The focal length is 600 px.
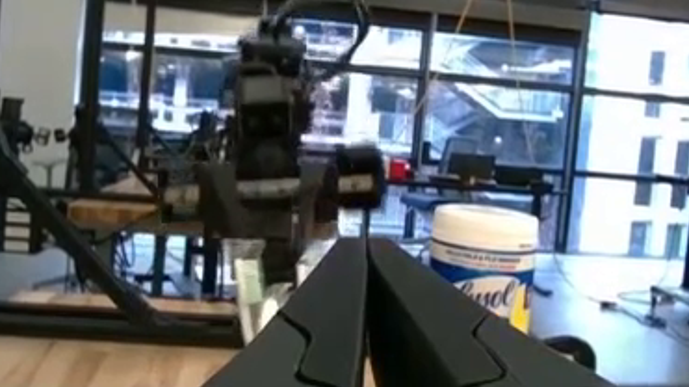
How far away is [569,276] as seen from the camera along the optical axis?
15.433 feet

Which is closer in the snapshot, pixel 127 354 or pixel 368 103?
pixel 127 354

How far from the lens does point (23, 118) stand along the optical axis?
1932 millimetres

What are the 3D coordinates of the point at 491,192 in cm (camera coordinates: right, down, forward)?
(106.1, -1.2, 446.8)

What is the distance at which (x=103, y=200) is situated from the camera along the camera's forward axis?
1789 millimetres

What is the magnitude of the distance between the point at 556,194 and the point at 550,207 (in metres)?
0.130

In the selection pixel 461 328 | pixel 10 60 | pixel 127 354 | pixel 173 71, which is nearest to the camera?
pixel 461 328

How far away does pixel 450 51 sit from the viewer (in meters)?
4.859

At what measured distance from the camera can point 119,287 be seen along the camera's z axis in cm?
72.4

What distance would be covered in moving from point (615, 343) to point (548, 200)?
1.802m

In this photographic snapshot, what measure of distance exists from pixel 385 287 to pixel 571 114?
5.278m

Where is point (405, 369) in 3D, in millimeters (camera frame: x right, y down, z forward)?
(8, 23, 80)

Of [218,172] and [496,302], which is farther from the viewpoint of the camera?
[496,302]

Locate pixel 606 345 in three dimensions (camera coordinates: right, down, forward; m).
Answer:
(1.417, 0.817, 3.383)

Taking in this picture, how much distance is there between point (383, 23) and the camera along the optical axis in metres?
4.784

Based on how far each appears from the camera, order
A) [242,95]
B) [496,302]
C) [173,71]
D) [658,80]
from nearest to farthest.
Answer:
[242,95] → [496,302] → [173,71] → [658,80]

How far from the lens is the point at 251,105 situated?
451 millimetres

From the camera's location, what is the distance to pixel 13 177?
2.294 feet

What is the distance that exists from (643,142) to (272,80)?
5.264 metres

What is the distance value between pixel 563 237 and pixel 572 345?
4.584m

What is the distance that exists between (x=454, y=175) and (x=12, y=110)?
307.8 centimetres

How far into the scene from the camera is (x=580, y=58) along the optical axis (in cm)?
495.0

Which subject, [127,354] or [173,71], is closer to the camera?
[127,354]
